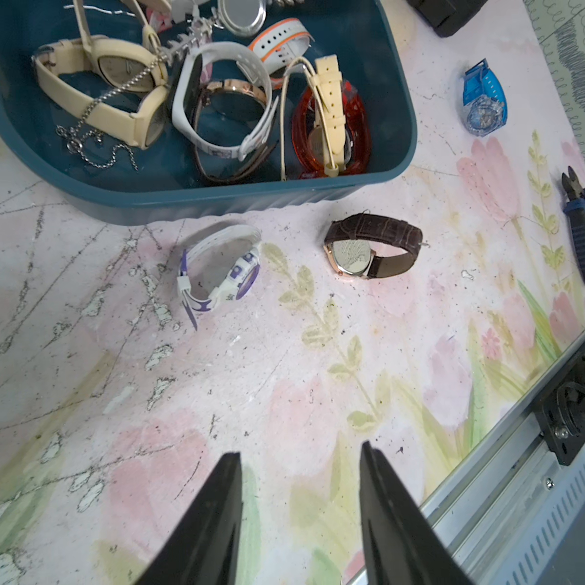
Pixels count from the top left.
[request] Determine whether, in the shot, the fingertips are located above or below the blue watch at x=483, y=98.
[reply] below
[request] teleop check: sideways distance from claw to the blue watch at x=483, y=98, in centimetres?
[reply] 19.6 cm to the right
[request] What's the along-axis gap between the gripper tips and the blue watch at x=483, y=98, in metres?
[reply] 0.335 m
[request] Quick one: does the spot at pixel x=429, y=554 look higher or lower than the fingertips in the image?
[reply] lower
